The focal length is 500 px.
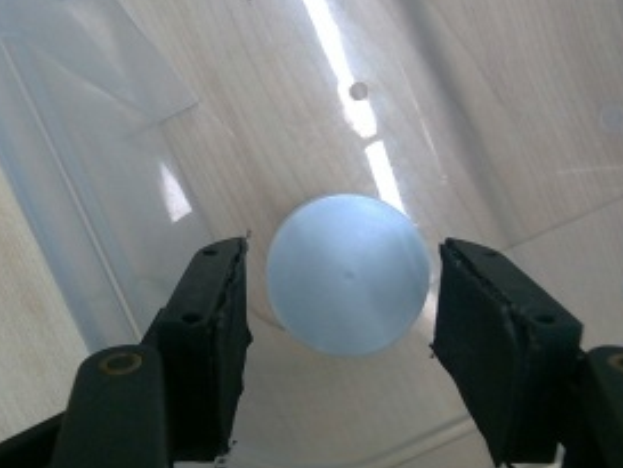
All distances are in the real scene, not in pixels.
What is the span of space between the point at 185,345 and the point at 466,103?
0.141 m

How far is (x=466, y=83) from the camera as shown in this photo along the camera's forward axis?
17.5cm

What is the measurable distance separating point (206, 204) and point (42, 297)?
0.068 m

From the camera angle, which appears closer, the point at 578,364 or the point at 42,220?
the point at 578,364

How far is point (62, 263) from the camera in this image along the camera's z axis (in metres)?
0.173

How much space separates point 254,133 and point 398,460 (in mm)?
130

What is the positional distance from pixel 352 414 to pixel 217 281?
116 millimetres

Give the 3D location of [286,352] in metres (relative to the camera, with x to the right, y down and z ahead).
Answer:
(-0.009, 0.043, 0.178)

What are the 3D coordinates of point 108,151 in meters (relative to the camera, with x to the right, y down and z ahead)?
(-0.071, -0.028, 0.171)

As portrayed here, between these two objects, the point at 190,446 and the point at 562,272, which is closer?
the point at 190,446

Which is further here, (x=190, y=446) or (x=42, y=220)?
(x=42, y=220)

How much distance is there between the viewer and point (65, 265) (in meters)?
0.173

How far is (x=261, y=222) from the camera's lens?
17.5 centimetres

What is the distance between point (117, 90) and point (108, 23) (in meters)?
0.022

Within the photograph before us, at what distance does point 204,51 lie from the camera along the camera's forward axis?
170 mm

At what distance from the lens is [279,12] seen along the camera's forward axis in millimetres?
171

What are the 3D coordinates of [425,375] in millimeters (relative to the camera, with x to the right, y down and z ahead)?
(41, 52, 181)

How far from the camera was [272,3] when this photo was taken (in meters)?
0.170

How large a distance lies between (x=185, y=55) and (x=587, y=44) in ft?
0.459

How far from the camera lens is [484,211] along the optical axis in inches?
7.02

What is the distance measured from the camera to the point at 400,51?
0.173m
